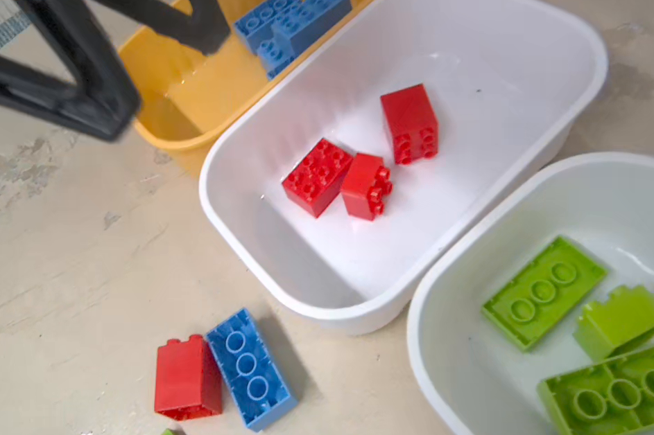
which direction does the yellow tub at 198,91 need to be dragged to reach the small red lego at 411,119, right or left? Right.
For a robot that picked up the small red lego at 411,119, which way would it carry it to reach the blue lego at 249,370, left or right in the frame? Left.
Toward the blue lego at 249,370 in the image: is the yellow tub at 198,91 moved up or down? Down.
What is the depth of the blue lego at 249,370 relative to the yellow tub at 198,91, as seen from the camera: closer or farther? Closer.
Going by the picture alone, is the blue lego at 249,370 up or down from the small red lego at 411,119? One word. Down.
